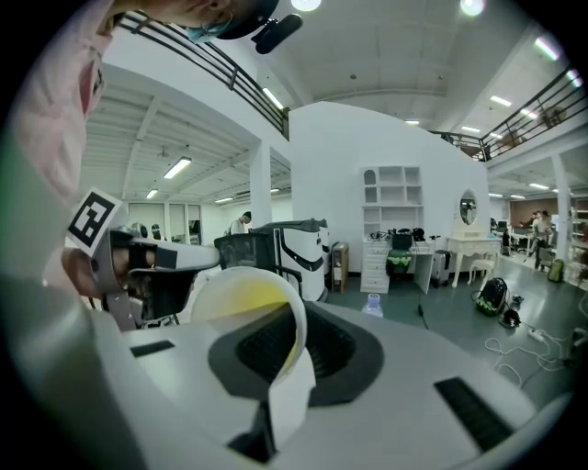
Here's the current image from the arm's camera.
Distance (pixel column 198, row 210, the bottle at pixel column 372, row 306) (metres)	7.362
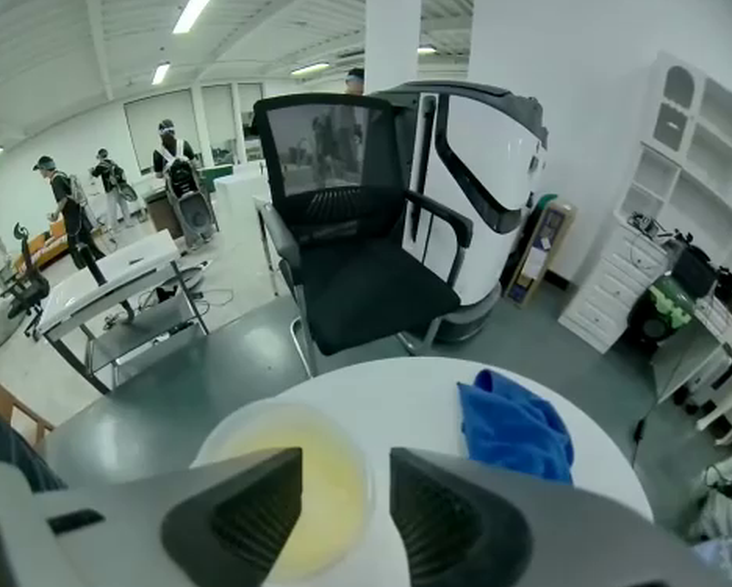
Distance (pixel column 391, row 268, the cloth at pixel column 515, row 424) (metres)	0.687
